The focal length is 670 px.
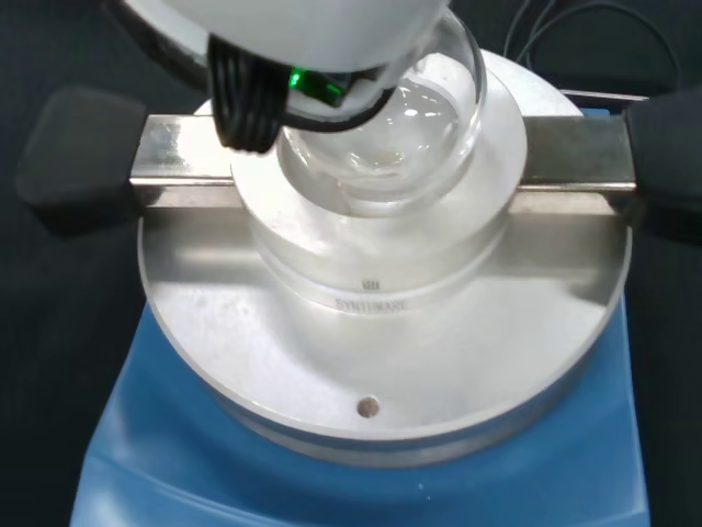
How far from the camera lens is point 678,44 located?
35.1 centimetres

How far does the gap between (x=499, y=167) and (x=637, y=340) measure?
13.6cm

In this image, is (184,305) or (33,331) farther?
(33,331)

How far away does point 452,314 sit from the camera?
17.8cm

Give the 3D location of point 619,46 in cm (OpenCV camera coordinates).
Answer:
(13.8, -11.3, 35.2)

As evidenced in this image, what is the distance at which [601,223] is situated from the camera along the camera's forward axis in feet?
0.615

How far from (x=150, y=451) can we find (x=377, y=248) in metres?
0.093

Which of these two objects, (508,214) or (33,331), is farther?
(33,331)

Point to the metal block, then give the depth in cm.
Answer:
(384, 331), 17.7 cm

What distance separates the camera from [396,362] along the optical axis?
0.173 m

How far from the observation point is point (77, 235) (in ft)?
0.614

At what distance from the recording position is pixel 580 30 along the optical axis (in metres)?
0.359

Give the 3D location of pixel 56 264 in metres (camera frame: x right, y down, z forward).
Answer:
(-0.132, 0.000, 0.299)

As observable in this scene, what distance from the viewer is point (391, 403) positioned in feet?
0.550

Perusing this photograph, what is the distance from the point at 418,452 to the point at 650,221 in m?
0.085

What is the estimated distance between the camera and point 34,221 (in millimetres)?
312

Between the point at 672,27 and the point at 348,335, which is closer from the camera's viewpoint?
the point at 348,335

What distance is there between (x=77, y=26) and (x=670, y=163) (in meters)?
0.332
